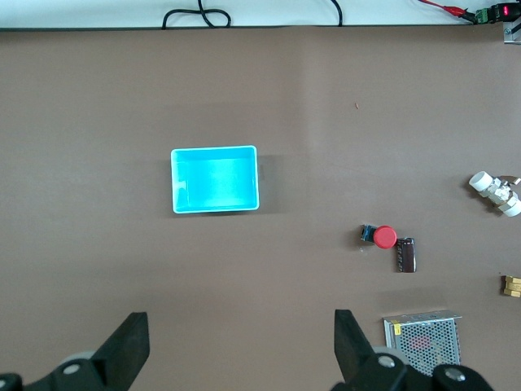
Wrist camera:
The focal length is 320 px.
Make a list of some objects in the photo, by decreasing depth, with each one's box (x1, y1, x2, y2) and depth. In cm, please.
1. blue plastic tray: [171, 146, 260, 213]; 59.6 cm
2. black capacitor: [396, 238, 416, 273]; 57.6 cm
3. metal power supply: [383, 310, 461, 376]; 56.3 cm
4. metal valve fitting: [469, 171, 521, 217]; 56.0 cm
5. red push button: [374, 226, 397, 249]; 51.7 cm

